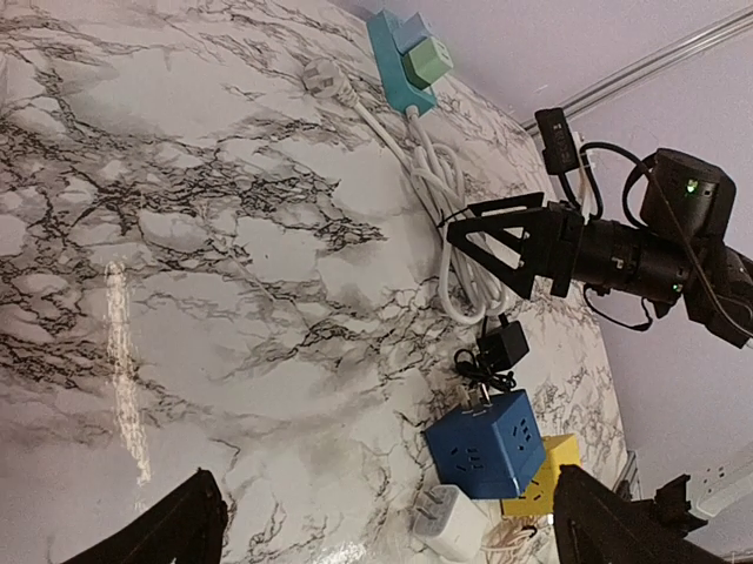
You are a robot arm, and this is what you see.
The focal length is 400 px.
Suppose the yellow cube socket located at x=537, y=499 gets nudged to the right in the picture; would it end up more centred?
no
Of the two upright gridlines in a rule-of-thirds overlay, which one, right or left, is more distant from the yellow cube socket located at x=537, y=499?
left
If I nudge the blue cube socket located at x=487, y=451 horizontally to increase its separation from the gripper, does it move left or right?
right
